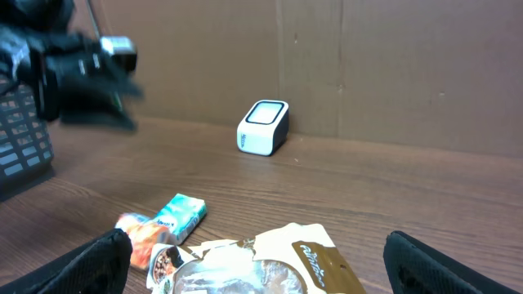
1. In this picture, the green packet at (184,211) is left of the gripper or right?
left
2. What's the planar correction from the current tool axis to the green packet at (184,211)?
left by 108 millimetres; down by 171 millimetres
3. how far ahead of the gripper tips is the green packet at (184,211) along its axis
around 232 millimetres
